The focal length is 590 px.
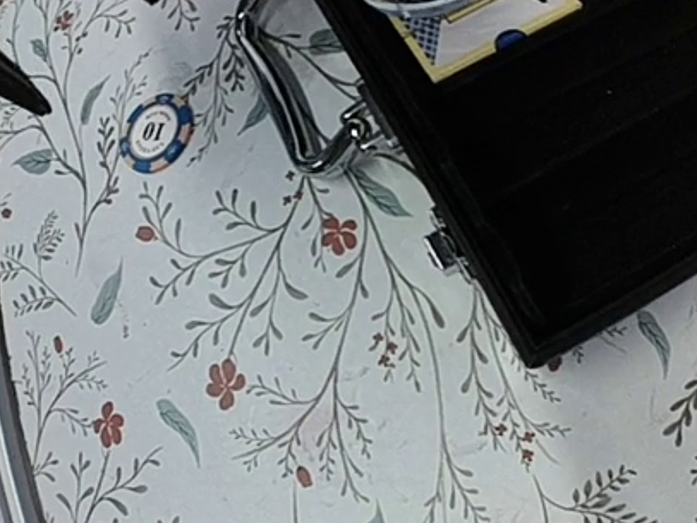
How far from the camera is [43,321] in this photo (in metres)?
0.260

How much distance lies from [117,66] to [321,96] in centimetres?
12.4

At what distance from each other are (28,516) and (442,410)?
0.210 m

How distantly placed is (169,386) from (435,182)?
0.448 feet

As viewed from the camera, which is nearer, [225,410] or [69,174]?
[225,410]

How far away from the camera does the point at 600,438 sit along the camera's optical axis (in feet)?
0.590

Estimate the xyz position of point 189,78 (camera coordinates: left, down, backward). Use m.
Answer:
(0.077, -0.087, -0.264)

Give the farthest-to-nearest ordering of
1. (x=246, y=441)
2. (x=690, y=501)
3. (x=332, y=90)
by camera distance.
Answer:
(x=332, y=90) → (x=246, y=441) → (x=690, y=501)

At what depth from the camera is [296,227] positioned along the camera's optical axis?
23.0cm

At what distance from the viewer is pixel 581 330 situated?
0.160 m

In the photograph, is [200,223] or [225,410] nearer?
[225,410]

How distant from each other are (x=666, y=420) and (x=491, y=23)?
15.5 centimetres

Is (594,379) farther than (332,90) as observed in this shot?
No

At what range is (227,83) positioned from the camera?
0.842ft

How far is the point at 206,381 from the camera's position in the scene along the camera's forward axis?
0.744 feet

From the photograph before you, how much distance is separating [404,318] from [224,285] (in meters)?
0.075

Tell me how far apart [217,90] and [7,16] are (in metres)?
0.210

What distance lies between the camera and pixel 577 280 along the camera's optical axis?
18.3 cm

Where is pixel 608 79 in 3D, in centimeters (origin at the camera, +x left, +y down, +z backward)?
(-9.7, -6.9, -19.8)

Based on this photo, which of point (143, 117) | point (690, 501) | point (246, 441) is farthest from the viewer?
point (143, 117)

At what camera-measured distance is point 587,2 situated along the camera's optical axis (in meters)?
0.190

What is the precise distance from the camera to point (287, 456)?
0.211m

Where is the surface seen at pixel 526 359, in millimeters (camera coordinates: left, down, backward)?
(-51, 28, -163)
